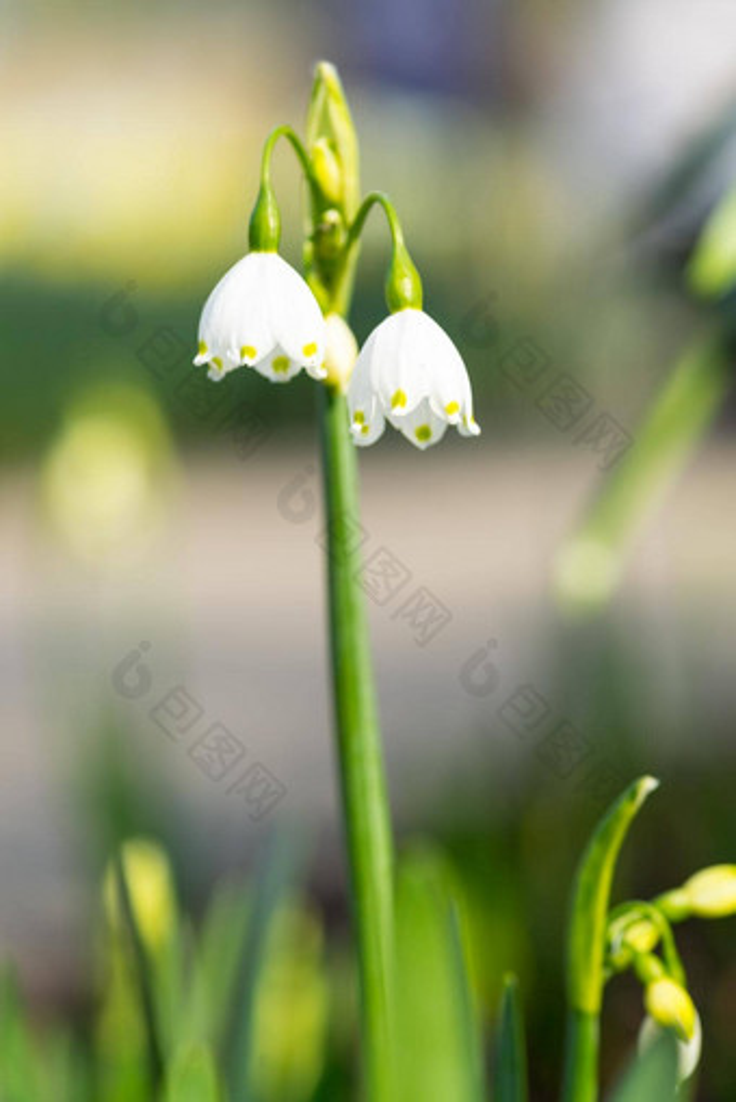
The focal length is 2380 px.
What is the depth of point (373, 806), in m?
0.333
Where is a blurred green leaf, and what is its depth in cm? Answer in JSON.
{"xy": [598, 899], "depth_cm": 32.6}
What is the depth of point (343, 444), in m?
0.327
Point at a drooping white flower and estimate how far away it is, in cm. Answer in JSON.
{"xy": [410, 382], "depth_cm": 32.6}
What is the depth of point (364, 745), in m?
0.333
